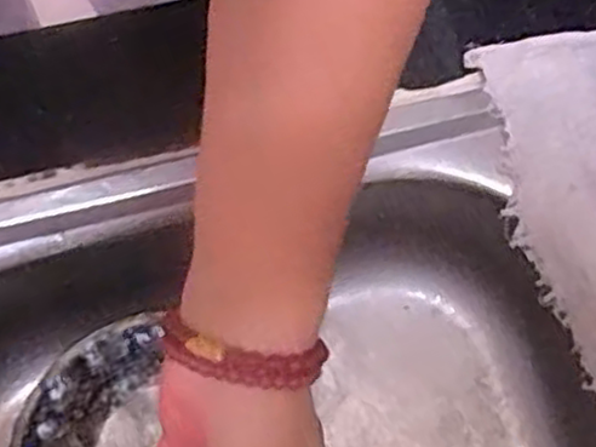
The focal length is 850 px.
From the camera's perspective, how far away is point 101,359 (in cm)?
53.9

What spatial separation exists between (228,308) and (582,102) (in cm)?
29.7

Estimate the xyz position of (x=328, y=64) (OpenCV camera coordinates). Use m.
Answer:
(0.011, -0.057, 0.296)

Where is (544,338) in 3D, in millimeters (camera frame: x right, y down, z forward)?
(176, 81, 605)

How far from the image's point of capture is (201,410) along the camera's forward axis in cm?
33.3

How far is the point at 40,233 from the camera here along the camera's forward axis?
0.489 m

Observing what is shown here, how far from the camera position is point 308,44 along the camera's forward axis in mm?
296

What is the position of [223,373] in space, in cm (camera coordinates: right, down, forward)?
(-2.8, 5.6, 32.1)

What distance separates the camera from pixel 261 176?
31.7 cm

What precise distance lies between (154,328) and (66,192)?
10.8cm

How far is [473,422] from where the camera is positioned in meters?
0.616

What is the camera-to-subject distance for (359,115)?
1.011 feet

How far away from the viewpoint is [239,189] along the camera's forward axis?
32.4cm

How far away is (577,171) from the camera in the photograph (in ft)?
1.654
